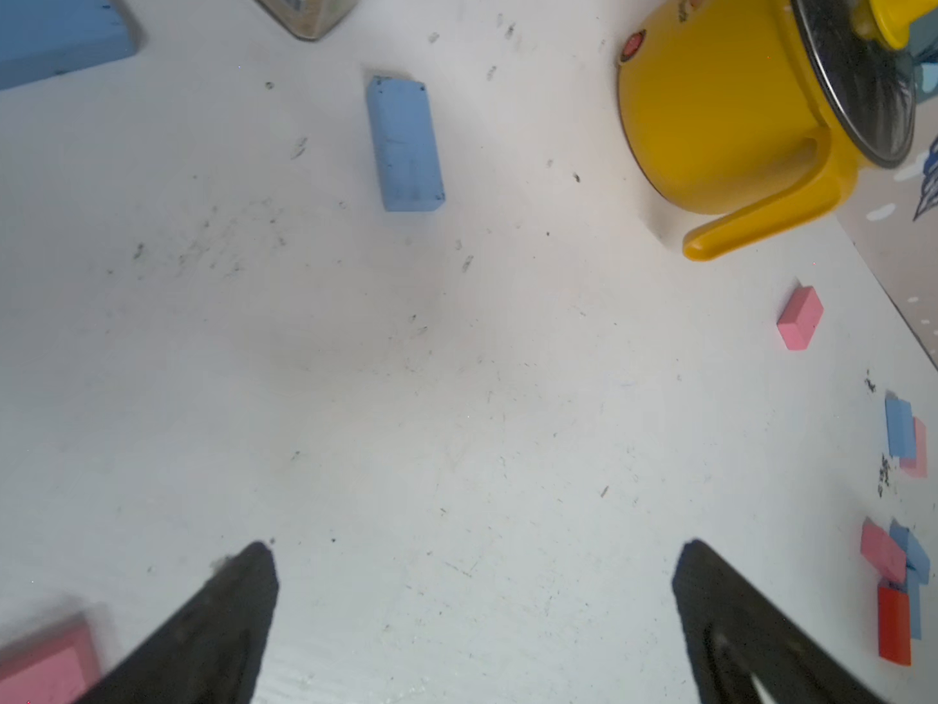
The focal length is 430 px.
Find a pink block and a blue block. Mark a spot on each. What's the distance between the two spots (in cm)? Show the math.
Pink block: at (17, 672), depth ≈ 12.7 cm
Blue block: at (407, 142), depth ≈ 21.6 cm
Difference across the image ≈ 20.6 cm
Depth difference = 21.6 - 12.7 = 8.9 cm
Total distance = √(difference across the image² + depth difference²) = √(20.6² + 8.9²) = 22.4 cm
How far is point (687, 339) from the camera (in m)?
0.333
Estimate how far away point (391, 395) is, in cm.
20.9
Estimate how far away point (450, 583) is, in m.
0.212
